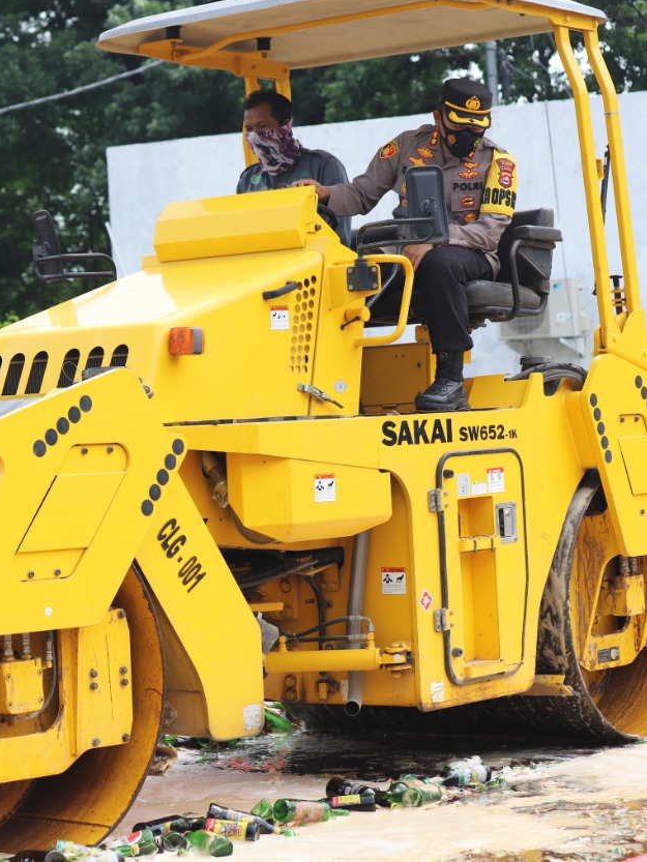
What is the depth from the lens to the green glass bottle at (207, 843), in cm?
1086.3
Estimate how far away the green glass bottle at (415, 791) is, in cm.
1237.5
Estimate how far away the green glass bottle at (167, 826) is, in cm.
1156.2
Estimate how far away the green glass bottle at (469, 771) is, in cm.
1297.7
